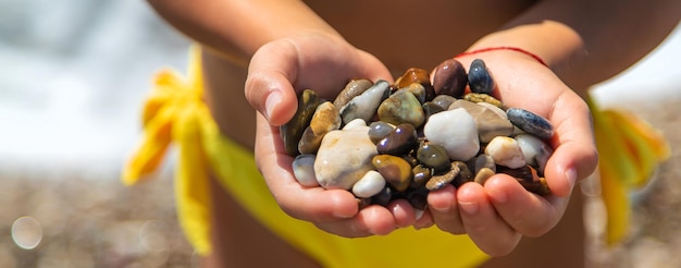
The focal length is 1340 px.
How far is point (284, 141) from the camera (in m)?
0.611
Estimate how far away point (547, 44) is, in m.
0.678
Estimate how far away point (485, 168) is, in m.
0.583
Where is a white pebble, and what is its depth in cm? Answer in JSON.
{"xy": [454, 133], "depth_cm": 59.4}
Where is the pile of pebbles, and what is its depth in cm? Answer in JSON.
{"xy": [416, 137], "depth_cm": 60.7}
